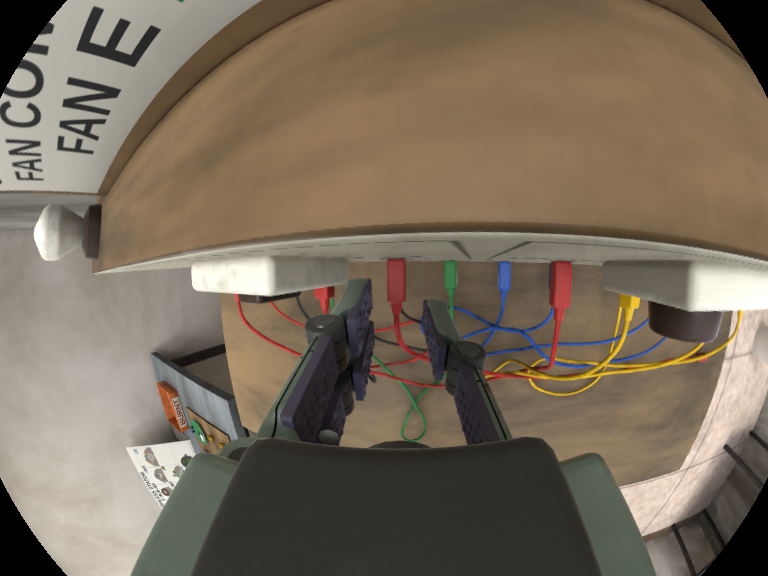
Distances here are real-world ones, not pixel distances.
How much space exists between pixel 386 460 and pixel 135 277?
1.161 meters

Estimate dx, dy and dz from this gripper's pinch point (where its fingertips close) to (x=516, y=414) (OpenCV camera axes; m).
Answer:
(0.174, 0.151, 0.161)

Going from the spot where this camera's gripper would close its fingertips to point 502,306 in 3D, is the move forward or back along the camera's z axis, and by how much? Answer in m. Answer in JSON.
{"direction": "forward", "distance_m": 0.109}

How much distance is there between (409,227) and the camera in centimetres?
3.0

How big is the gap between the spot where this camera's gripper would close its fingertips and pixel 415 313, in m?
0.202

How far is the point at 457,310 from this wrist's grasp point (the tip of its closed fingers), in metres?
0.199

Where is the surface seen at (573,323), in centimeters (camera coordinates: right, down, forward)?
(23.6, 4.4, 25.9)

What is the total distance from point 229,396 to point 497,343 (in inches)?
24.46

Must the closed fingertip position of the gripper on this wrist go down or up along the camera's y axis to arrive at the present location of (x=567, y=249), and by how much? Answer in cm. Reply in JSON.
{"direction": "up", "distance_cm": 2.9}

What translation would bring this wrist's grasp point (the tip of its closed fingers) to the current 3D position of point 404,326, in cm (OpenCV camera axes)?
(2.0, 2.9, 20.6)

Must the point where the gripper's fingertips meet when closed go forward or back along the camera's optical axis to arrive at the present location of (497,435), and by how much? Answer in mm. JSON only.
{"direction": "back", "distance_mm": 74}

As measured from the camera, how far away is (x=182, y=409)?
64.3 centimetres

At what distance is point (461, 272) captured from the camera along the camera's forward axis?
12.01 inches

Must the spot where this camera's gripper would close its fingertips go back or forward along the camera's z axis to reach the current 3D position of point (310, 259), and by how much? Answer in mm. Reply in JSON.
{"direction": "back", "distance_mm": 46}

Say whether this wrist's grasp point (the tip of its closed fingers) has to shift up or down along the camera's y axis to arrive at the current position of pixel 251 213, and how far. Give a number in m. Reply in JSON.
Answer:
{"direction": "up", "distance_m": 0.034}

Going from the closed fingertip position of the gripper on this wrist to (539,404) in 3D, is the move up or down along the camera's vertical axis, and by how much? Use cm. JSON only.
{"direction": "down", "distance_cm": 13.5}

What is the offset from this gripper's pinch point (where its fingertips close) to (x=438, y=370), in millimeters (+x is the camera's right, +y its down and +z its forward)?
(16, 13, -28)

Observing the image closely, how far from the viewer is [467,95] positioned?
25 mm

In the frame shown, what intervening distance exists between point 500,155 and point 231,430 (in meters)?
0.763

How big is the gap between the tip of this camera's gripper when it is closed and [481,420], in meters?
0.073
